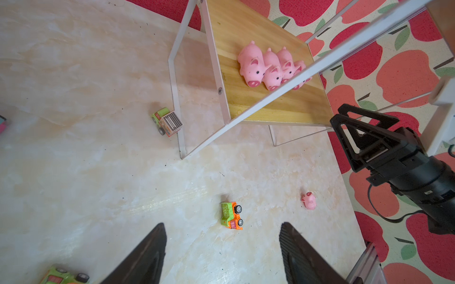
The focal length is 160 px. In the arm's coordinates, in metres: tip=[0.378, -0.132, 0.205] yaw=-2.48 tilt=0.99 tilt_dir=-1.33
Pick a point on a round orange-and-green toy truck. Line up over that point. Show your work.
Round orange-and-green toy truck: pixel (231, 221)
Spot straight below the gripper: (154, 219)
Gap right in the image ≈ 0.128 m
Gap up in the image ≈ -0.006 m
Image right, in the arm's axes = (cos(yaw), sin(yaw)) = (cos(-2.48), sin(-2.48)) = (-0.789, -0.614)
Image up, in the arm's axes = (-sin(yaw), cos(yaw)) = (0.614, -0.789)
Move = gap right × image right + gap up × image up = 0.128 × (-0.789, -0.614) + (-0.006) × (0.614, -0.789) = (-0.105, -0.074) m
New position = tip + move = (0.378, -0.132) + (-0.105, -0.074) = (0.273, -0.206) m
Length of the move = √((-0.105)² + (-0.074)²) = 0.128 m
Lined up before the move (within 0.02 m)? 0.128 ≥ 0.02, so no
